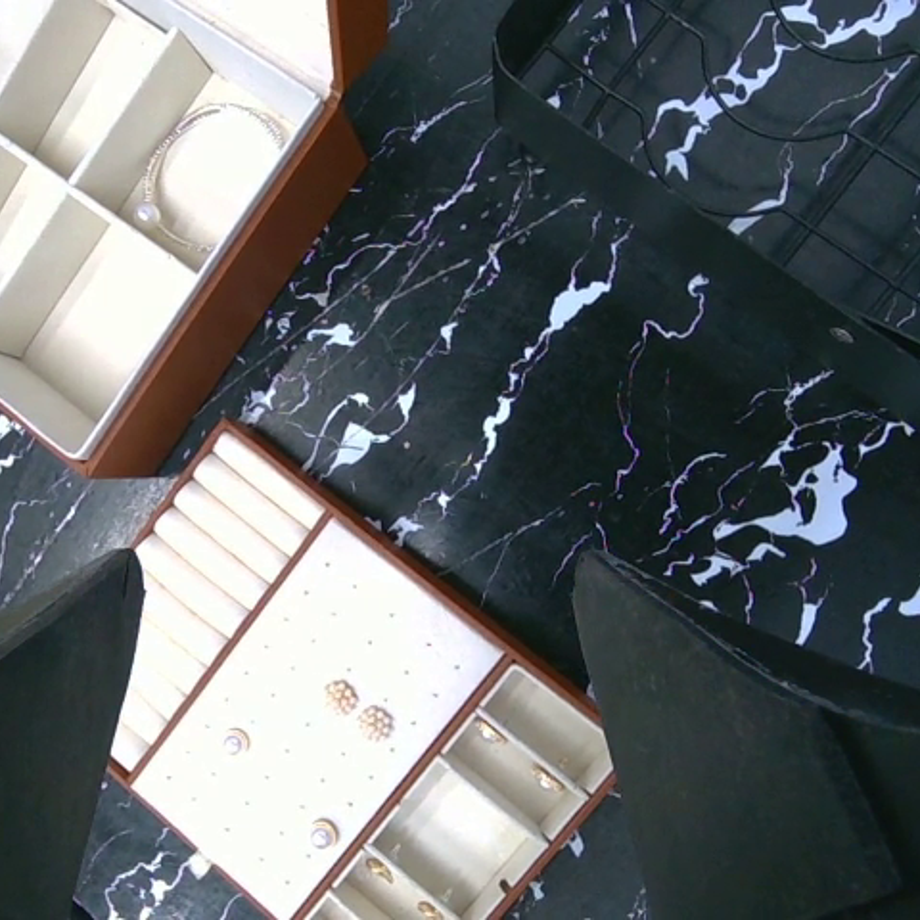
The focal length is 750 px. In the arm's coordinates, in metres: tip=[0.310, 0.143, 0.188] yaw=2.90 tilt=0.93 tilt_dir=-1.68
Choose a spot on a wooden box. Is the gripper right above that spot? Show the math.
Wooden box: pixel (46, 96)
Spot straight below the gripper: (433, 532)
Gap right in the picture ≈ -0.173 m
Gap up in the picture ≈ 0.200 m
Picture right, in the arm's axes = (cos(yaw), sin(yaw)) = (cos(2.90), sin(2.90)) = (-0.971, 0.239)
Picture up, in the arm's axes = (-sin(yaw), cos(yaw)) = (-0.239, -0.971)
Move = gap right × picture right + gap up × picture up = -0.173 × (-0.971, 0.239) + 0.200 × (-0.239, -0.971) = (0.120, -0.236) m
Goal = tip + move = (0.310, 0.143) + (0.120, -0.236) = (0.430, -0.093) m
Length of the move = √(0.120² + (-0.236)²) = 0.265 m
Lined up (within 0.02 m)? 0.265 ≥ 0.02, so no
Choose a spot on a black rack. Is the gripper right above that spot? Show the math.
Black rack: pixel (830, 163)
Spot straight below the gripper: (433, 532)
Gap right in the picture ≈ 0.161 m
Gap up in the picture ≈ 0.147 m
Picture right, in the arm's axes = (cos(yaw), sin(yaw)) = (cos(2.90), sin(2.90)) = (-0.971, 0.239)
Picture up, in the arm's axes = (-sin(yaw), cos(yaw)) = (-0.239, -0.971)
Move = gap right × picture right + gap up × picture up = 0.161 × (-0.971, 0.239) + 0.147 × (-0.239, -0.971) = (-0.191, -0.104) m
Goal = tip + move = (0.310, 0.143) + (-0.191, -0.104) = (0.119, 0.039) m
Length of the move = √((-0.191)² + (-0.104)²) = 0.217 m
Lined up (within 0.02 m)? 0.217 ≥ 0.02, so no
